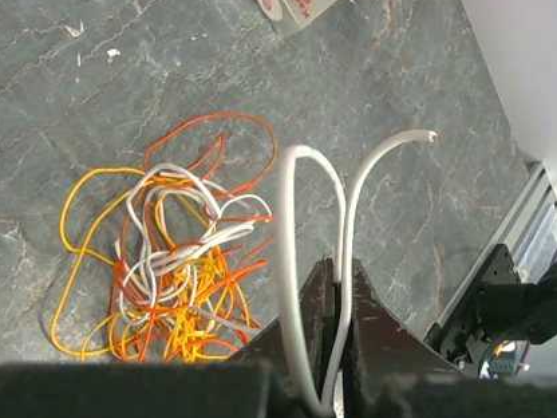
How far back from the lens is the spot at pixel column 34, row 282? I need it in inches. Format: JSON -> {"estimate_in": 11.9}
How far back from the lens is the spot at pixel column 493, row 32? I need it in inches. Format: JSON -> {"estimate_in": 27.8}
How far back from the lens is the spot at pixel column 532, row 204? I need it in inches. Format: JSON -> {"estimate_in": 28.3}
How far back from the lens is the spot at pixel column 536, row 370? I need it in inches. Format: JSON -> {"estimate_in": 1.2}
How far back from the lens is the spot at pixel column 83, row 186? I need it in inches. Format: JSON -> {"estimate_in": 12.8}
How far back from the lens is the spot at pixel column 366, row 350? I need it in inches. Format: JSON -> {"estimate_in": 3.2}
